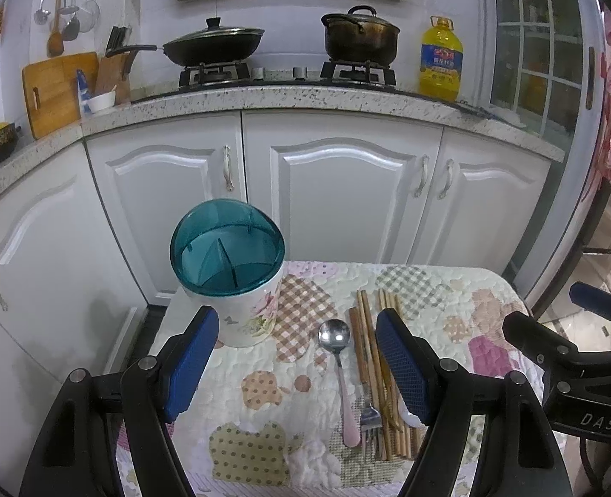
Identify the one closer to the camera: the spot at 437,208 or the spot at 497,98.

The spot at 437,208

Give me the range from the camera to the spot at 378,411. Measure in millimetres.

238 mm

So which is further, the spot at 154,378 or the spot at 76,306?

The spot at 76,306

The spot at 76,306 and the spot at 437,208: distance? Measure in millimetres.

999 mm

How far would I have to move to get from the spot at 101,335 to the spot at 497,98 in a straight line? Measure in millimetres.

1710 mm

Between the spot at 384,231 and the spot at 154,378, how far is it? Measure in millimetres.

664 mm

